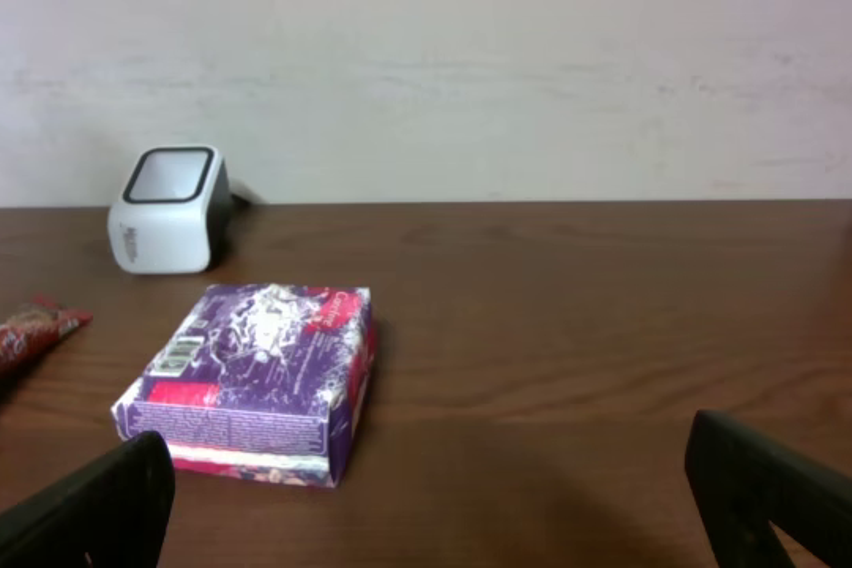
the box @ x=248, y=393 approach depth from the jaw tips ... 5.5 in
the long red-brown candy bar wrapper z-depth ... 14.5 in
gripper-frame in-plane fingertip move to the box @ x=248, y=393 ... 3.4 in to the left and 3.5 in down
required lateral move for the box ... Left
